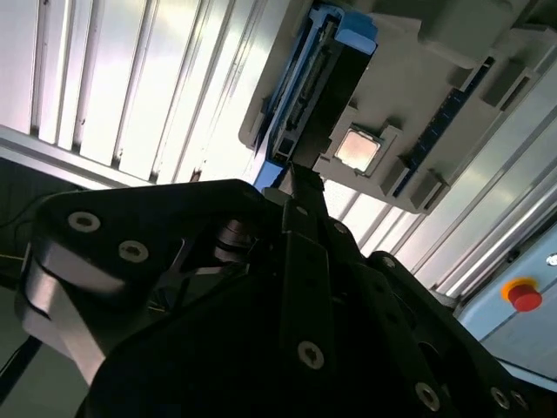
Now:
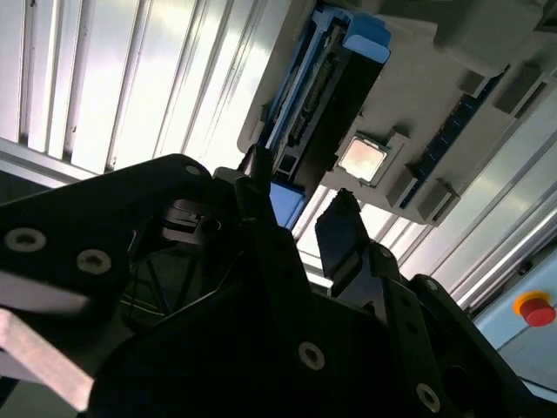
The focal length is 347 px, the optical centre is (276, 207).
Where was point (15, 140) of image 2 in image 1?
[26, 132]
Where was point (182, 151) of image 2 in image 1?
[185, 144]
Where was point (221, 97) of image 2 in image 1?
[223, 92]
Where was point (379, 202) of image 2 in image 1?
[373, 191]
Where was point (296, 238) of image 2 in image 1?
hidden
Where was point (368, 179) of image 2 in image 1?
[363, 170]
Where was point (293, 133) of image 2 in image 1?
[291, 119]
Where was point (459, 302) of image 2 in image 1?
[451, 290]
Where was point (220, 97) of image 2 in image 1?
[222, 92]
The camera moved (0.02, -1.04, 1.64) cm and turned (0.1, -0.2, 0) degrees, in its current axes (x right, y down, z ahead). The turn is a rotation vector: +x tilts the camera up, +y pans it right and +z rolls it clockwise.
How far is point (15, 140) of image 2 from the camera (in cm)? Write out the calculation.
Same point in image 1: (26, 132)
Lens distortion: small
Without the rotation = (26, 132) rotated by (-0.1, 0.2, 0) degrees = (28, 133)
Disparity in x = 28 - 15 = 13 px
Pixels from centre = 28 - 276 = -248 px
Depth = (focal length × move right - pixels from centre × move ahead) / disparity = (347 × 0.02 - (-248) × 1.64) / 13 = (6.94 - (-406.72)) / 13 = 413.66 / 13 = 31.8 cm
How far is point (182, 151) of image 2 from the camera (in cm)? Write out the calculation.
Same point in image 1: (185, 144)
Lens distortion: small
Without the rotation = (185, 144) rotated by (-0.1, 0.2, 0) degrees = (186, 145)
Disparity in y = 145 - 151 = -6 px, too small to triangulate
Depth ≈ 32.5 cm
